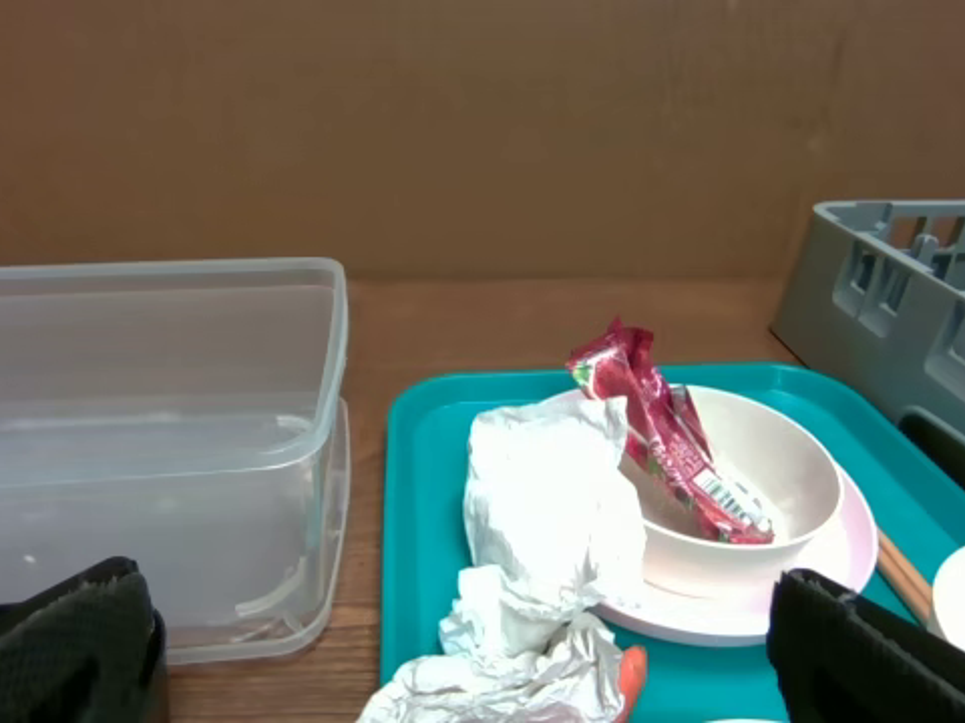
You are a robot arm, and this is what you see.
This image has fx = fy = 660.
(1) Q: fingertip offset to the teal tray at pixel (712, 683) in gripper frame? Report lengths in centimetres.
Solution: right: 10.1 cm, down: 15.7 cm, forward: 10.6 cm
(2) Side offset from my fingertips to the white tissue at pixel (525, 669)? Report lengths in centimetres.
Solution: right: 2.3 cm
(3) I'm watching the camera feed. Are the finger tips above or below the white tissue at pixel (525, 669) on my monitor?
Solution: above
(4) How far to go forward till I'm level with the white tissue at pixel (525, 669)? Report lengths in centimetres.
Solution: 9.1 cm
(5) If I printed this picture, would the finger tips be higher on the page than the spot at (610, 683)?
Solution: yes
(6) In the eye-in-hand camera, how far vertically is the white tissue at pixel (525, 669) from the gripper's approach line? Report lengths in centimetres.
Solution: down: 13.0 cm
